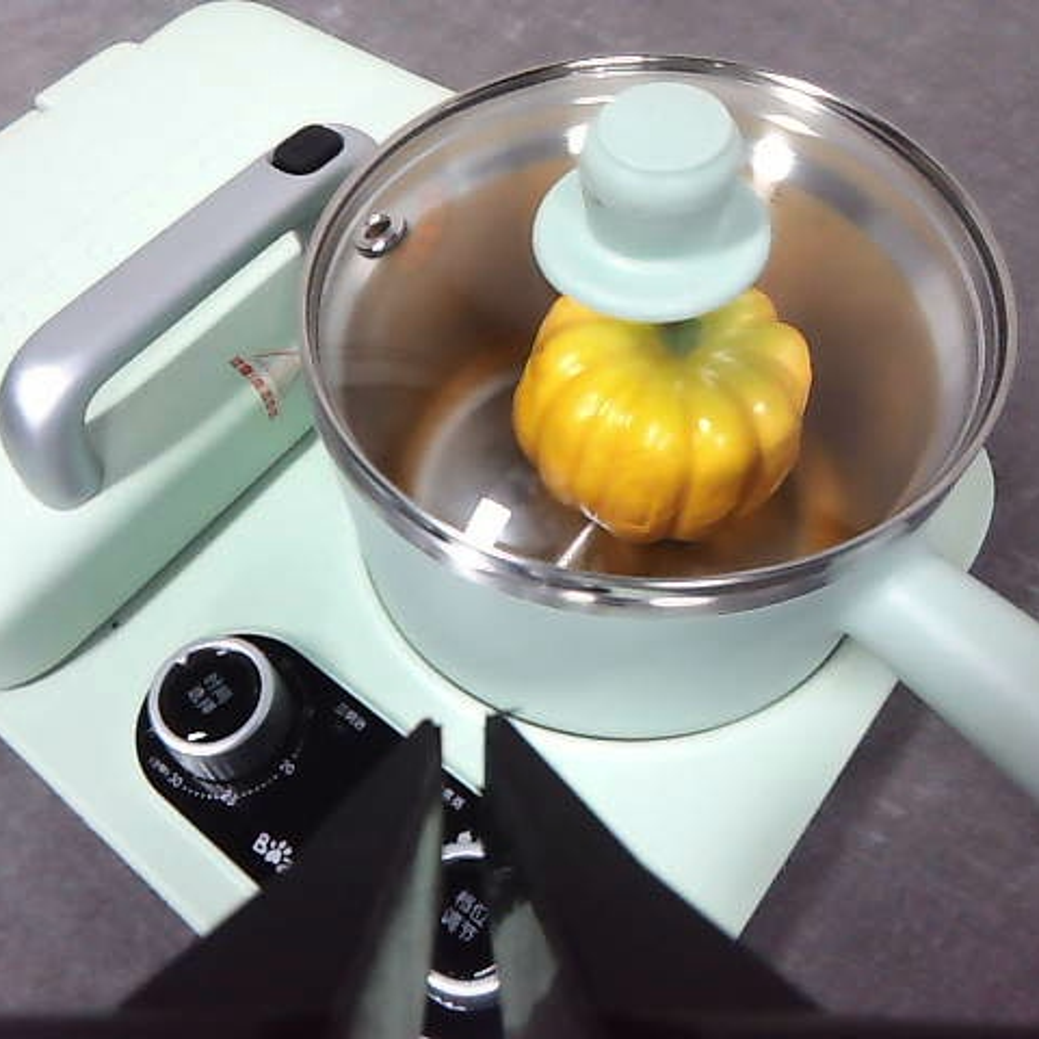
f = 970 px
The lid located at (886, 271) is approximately 15.1 centimetres in width.
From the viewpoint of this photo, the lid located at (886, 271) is 23.6 centimetres away.
